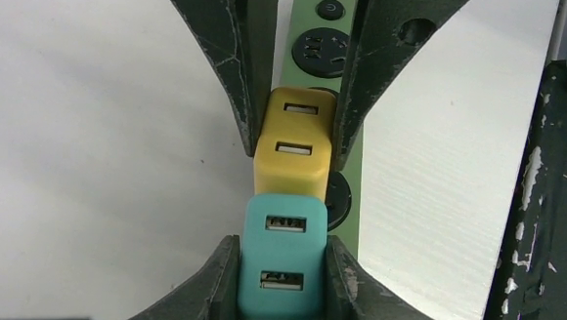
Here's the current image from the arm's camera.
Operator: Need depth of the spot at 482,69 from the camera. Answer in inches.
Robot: 11.4 inches
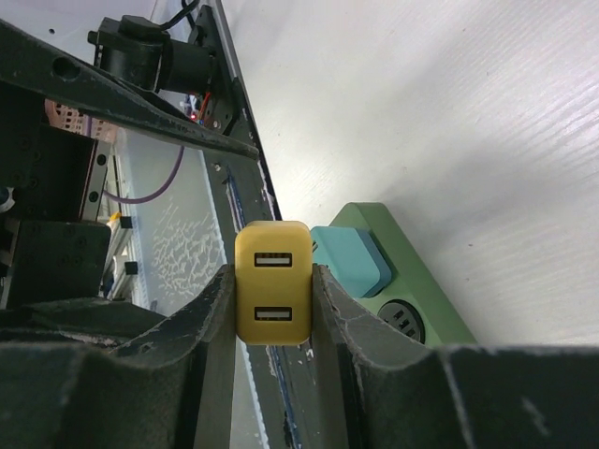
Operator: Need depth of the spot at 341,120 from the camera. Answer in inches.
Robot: 13.3 inches
